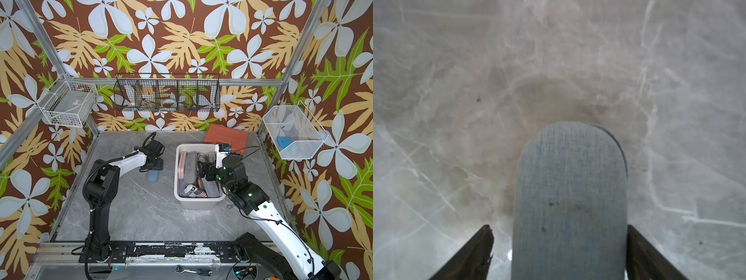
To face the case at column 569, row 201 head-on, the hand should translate 0.6 cm right and 3.0 cm up.
